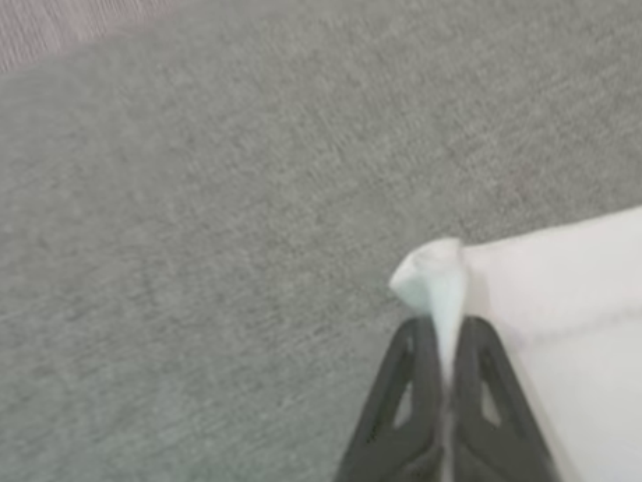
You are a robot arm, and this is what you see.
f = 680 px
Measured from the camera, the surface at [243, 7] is 15.4 cm away.
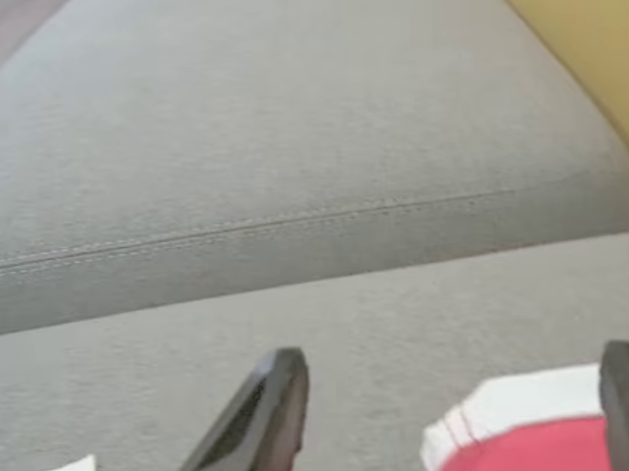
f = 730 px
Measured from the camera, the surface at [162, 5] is 82.1 cm away.
